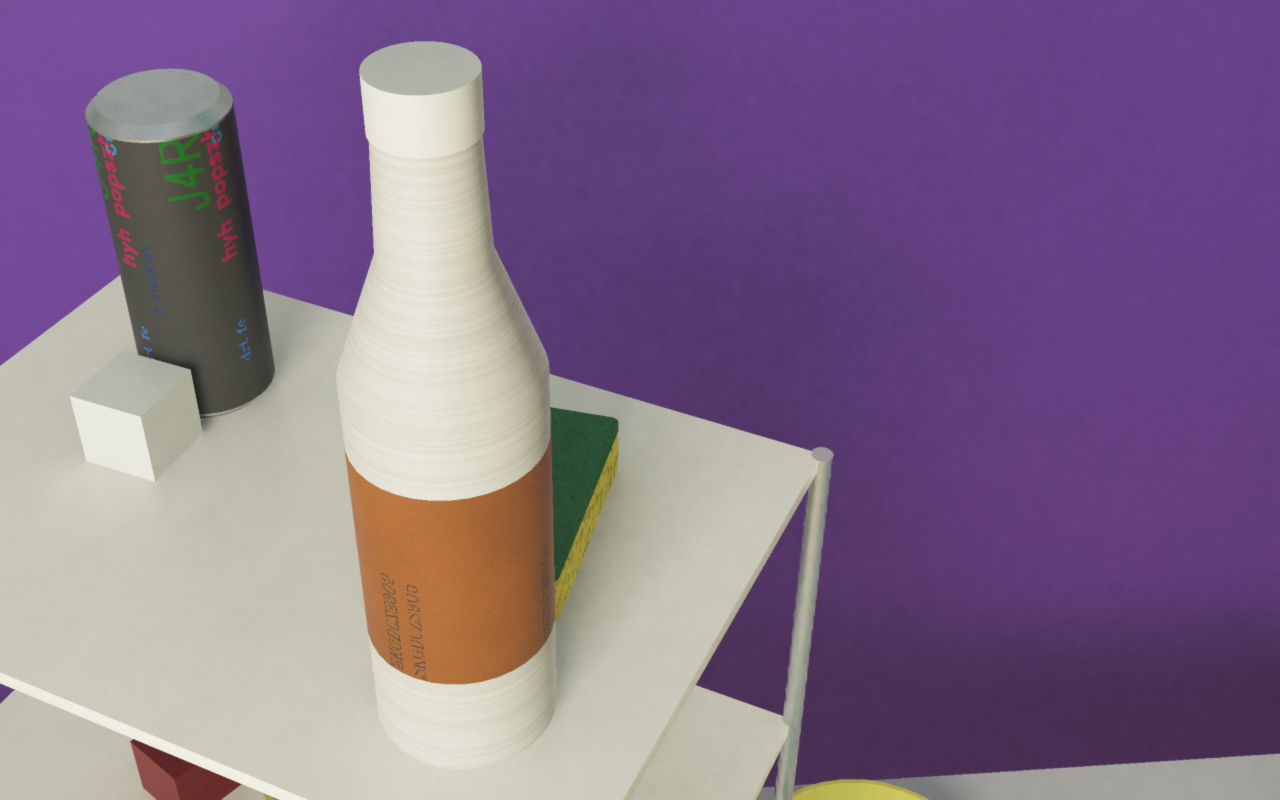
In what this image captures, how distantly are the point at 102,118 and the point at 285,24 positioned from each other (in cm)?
46.6

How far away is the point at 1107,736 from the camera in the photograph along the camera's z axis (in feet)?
5.051

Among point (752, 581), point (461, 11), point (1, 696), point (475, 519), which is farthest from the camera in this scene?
point (1, 696)

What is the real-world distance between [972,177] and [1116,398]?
257 millimetres

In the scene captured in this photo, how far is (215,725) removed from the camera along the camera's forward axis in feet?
1.710

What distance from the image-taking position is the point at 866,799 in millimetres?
1080

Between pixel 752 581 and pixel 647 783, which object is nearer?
pixel 752 581

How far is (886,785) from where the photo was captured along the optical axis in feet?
3.550

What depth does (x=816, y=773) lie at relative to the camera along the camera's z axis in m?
1.533

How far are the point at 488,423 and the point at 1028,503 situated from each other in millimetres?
986

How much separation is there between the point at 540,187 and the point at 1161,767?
0.604 meters

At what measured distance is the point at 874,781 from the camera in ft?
3.558

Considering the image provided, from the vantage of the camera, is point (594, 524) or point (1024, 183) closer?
point (594, 524)

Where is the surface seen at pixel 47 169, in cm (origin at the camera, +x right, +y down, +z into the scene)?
(-39.8, -15.5, 106.2)

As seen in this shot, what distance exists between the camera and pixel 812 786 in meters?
1.080

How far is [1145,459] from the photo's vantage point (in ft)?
4.326

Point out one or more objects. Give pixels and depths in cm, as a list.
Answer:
- bottle (447, 432): 42.4 cm
- block (137, 415): 59.7 cm

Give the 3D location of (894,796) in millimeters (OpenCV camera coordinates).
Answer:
(173, 270, 1078)
